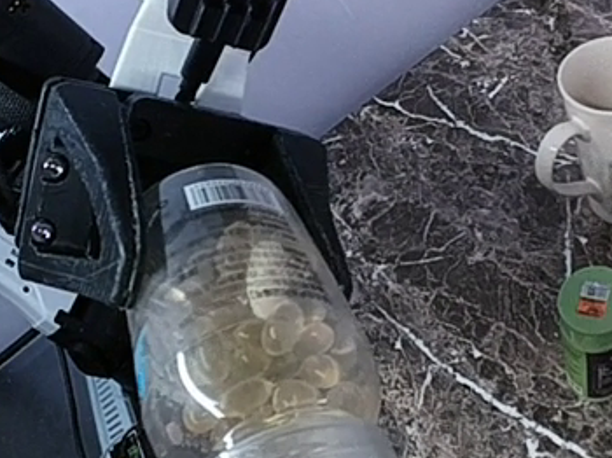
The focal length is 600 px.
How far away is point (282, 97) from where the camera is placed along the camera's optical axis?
29.41 inches

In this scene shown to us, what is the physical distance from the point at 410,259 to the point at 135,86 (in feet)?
1.328

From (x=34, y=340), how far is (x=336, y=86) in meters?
0.531

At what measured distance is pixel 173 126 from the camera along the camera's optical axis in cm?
19.3

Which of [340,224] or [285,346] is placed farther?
[340,224]

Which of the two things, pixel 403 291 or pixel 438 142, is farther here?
pixel 438 142

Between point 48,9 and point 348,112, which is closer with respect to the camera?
point 48,9

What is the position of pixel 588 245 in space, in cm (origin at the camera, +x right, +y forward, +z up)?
(24.8, 48.6, -1.3)

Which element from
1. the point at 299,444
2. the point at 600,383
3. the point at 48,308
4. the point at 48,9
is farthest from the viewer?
the point at 48,308

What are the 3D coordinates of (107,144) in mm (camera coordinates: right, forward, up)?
(-53, 154, 23)

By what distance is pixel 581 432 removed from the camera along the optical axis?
393 mm

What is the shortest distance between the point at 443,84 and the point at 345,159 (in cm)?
15.4

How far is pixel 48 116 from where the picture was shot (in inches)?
6.63

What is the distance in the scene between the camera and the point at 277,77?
0.731m

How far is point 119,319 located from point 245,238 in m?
0.407

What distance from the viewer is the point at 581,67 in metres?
0.439

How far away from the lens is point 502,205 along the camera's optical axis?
555 mm

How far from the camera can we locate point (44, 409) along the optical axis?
2.097 feet

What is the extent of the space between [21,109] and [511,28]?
648 millimetres

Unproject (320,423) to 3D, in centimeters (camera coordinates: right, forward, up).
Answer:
(0.3, 9.8, -3.3)

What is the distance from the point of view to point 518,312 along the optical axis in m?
0.480

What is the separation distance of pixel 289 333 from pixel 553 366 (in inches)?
15.46

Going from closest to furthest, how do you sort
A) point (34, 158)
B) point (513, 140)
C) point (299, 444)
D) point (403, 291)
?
1. point (299, 444)
2. point (34, 158)
3. point (403, 291)
4. point (513, 140)
